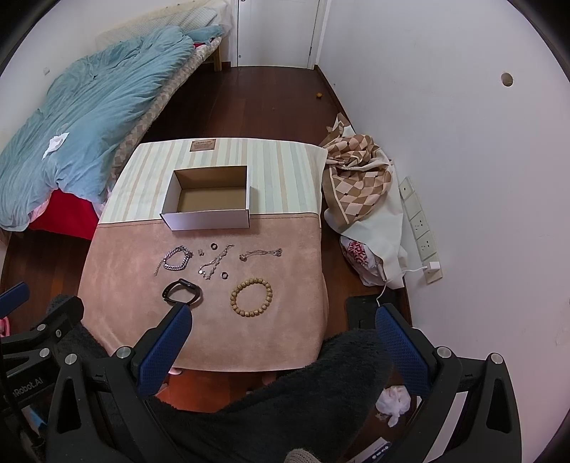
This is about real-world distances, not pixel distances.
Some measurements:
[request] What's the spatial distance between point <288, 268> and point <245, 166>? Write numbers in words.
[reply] two hundred thirty-five millimetres
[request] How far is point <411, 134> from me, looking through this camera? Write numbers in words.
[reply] seven hundred eighteen millimetres
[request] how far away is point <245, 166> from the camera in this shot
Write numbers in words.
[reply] four hundred fifty-four millimetres
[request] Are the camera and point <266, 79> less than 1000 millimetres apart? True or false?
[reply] false
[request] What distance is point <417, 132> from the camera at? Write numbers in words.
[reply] six hundred seventy-seven millimetres
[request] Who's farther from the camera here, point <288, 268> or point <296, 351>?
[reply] point <288, 268>
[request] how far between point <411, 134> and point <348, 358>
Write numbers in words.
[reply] eight hundred sixty millimetres
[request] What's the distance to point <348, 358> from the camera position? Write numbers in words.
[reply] three hundred twenty-seven millimetres
